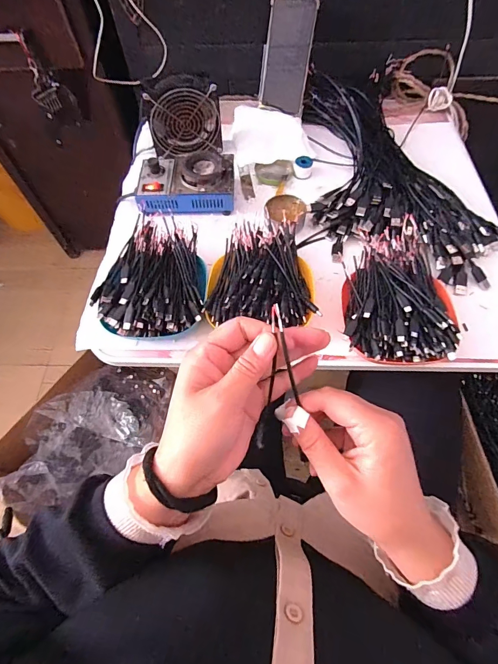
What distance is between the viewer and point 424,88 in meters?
0.674

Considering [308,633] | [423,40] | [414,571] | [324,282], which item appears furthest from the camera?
[423,40]

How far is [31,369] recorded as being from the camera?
1162mm

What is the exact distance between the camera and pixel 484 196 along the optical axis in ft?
1.902

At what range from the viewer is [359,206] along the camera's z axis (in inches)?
20.87

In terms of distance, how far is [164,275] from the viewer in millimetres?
460

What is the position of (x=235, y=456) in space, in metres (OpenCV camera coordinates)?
(-0.010, 0.090, 0.261)

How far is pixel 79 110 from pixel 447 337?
0.817 m

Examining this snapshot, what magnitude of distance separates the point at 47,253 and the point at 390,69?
1096 mm

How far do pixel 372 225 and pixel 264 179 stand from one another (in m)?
0.209

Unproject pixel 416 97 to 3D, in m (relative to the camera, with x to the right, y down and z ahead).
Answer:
(0.318, -0.446, 0.689)

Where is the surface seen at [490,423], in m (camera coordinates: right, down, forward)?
(0.439, 0.167, 0.656)

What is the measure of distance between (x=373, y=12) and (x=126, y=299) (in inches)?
25.59

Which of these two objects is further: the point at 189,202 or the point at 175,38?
the point at 175,38

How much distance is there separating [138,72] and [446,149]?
23.33 inches

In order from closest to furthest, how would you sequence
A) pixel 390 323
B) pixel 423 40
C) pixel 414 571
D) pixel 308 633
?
1. pixel 308 633
2. pixel 414 571
3. pixel 390 323
4. pixel 423 40

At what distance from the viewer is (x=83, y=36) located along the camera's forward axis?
661 mm

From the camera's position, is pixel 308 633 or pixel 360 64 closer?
pixel 308 633

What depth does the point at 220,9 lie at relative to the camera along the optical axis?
0.622 metres

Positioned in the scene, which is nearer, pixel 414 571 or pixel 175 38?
pixel 414 571

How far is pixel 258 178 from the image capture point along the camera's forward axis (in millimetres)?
617

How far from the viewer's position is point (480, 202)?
57.5 cm

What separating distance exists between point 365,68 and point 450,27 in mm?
146
